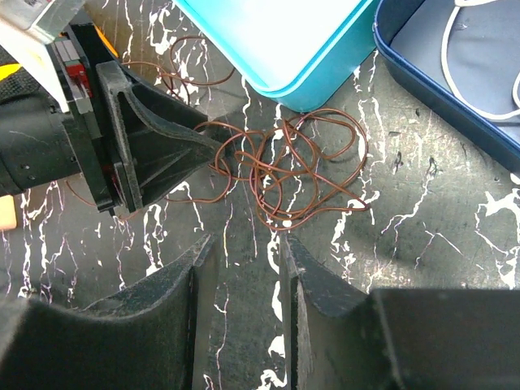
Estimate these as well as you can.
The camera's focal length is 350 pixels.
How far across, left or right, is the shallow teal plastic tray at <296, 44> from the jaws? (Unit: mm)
33mm to the right to line up with the shallow teal plastic tray at <296, 44>.
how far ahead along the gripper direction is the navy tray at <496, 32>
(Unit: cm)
12.0cm or so.
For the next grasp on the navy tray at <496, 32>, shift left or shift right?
Right!
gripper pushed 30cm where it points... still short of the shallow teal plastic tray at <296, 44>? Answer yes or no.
No.
